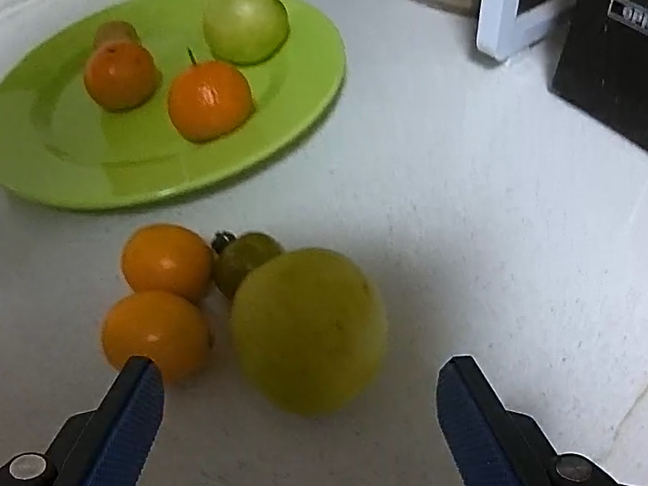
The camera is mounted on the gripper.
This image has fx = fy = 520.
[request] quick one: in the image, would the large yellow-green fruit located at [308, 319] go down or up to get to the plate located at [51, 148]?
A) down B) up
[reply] B)
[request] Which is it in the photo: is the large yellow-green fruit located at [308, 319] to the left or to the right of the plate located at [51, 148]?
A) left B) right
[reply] B)
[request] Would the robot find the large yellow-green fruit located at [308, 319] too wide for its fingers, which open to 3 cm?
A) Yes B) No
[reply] A)
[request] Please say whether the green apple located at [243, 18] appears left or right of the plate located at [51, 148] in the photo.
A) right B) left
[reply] A)
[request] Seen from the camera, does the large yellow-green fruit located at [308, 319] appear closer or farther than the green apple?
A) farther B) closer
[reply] B)
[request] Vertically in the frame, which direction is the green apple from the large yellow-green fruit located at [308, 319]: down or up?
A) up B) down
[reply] A)
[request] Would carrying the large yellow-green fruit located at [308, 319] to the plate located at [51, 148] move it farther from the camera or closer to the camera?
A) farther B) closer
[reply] A)
